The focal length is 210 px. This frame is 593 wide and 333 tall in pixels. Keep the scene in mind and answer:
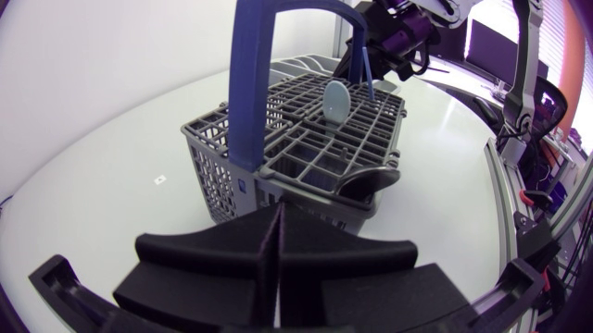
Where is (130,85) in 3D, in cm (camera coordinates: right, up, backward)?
(-46.1, 19.2, -46.6)

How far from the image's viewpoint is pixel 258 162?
0.12 metres

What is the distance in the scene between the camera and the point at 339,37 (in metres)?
0.92

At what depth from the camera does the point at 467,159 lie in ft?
1.09

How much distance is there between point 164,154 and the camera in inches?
12.95

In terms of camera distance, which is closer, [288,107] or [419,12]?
[288,107]

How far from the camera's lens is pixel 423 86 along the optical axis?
718 millimetres

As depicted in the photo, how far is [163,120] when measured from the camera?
42.6cm

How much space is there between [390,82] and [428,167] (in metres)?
0.37

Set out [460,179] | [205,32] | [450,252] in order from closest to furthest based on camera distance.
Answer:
[450,252] < [460,179] < [205,32]

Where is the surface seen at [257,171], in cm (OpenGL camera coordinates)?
(-1.7, -1.2, -11.8)

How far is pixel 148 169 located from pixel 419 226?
0.41 m

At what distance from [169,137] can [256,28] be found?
365 millimetres

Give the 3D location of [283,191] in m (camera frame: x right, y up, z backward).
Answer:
(-0.003, -0.022, -0.111)

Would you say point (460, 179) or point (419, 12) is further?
point (460, 179)

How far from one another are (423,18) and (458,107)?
55.4 centimetres

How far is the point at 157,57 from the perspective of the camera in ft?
1.66

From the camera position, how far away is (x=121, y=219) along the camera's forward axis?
21.0cm

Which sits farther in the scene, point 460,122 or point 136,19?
point 460,122

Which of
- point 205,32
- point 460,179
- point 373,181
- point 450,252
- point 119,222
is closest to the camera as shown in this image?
point 373,181

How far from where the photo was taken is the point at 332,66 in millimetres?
685

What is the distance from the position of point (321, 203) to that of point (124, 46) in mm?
640

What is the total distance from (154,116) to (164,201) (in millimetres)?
301
